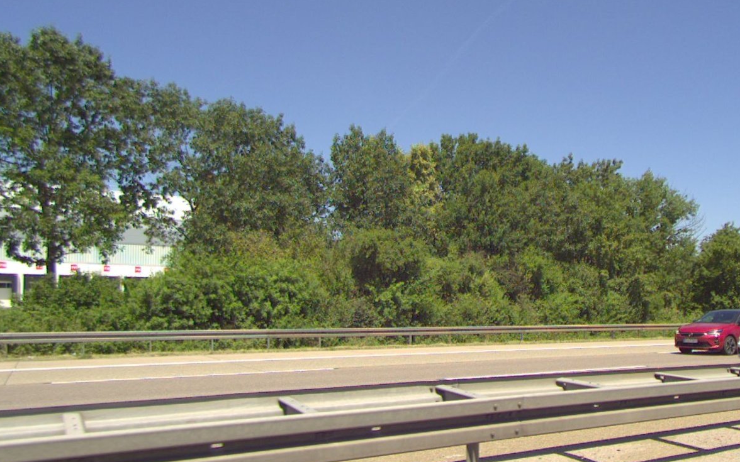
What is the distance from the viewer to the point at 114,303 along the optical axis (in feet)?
76.2

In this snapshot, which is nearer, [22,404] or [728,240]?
[22,404]

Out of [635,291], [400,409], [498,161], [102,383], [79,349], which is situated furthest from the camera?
[498,161]

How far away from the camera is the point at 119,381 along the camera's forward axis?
11616 millimetres

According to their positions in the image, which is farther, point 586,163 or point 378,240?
point 586,163

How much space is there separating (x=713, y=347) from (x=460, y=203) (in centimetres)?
1755

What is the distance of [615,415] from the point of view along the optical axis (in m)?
4.83

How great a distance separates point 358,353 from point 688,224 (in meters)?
49.9

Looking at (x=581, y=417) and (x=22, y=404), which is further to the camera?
(x=22, y=404)

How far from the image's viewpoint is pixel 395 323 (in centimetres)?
2469

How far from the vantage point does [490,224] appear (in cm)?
3290

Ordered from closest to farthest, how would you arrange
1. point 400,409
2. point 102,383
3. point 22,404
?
point 400,409 → point 22,404 → point 102,383

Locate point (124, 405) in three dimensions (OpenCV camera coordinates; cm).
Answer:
(-337, 233, 862)

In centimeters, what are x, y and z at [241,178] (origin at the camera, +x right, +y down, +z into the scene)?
(-848, -331, 4243)

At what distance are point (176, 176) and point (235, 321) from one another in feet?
47.4

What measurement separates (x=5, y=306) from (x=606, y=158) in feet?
144

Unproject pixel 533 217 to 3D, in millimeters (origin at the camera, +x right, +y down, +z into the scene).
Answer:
(9798, -789, 36527)

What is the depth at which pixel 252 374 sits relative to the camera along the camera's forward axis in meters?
12.5

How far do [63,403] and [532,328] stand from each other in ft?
83.5

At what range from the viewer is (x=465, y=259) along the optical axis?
31703 mm

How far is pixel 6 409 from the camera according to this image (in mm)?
8535

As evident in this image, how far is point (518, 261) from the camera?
32.7 metres

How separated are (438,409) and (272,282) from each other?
21996 mm
